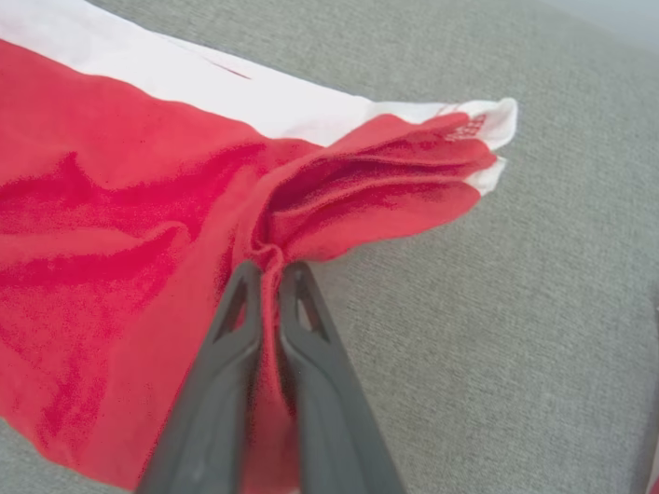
1. Please report the distance between the lens and point (127, 142). Answer in a sentence.
It's about 18.7 cm away.
2. what is distance between point (350, 54) and point (402, 397)
Tell me briefly.
Close to 16.5 cm.
3. Is the camera more than 14 cm away from point (45, 32)? True or false?
true
4. is point (350, 54) further away than 10 cm from cam
True or false?
true
5. Camera-to-point (529, 56) range? Answer in a sentence.
I'd estimate 25.7 cm.
